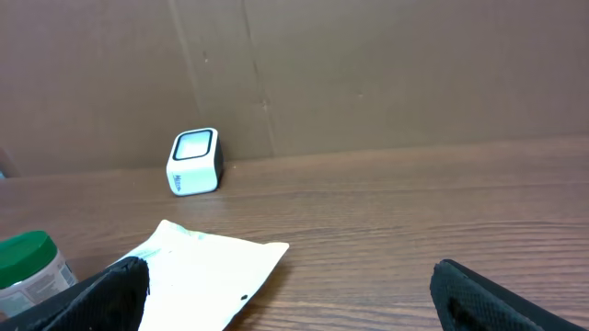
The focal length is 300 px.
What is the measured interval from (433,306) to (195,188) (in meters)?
0.424

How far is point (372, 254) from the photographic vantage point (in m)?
0.355

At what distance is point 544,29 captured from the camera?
0.490 metres

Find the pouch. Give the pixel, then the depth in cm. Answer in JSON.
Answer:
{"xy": [199, 267], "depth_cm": 34.6}

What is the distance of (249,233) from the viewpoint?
16.80 inches

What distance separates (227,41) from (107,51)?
26.8 centimetres

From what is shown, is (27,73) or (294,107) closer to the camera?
(294,107)

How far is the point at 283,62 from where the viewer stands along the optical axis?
0.577m

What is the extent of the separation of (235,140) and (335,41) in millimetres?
293

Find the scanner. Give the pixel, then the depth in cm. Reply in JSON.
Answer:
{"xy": [194, 161], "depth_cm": 54.3}

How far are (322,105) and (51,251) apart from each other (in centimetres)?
47.9

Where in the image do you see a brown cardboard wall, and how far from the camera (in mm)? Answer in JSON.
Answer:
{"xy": [369, 74], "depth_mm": 563}

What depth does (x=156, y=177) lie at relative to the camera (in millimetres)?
664

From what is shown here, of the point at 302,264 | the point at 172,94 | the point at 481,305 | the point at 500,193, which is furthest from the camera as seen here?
the point at 172,94

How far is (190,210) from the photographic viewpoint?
0.511m

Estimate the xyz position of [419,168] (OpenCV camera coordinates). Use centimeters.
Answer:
(22.3, 0.8, 52.2)

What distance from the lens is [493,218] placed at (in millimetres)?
379

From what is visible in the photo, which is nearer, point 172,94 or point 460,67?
point 460,67

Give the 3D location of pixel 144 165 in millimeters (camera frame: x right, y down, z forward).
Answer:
(-363, 4, 734)

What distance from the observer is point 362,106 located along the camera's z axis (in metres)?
0.590
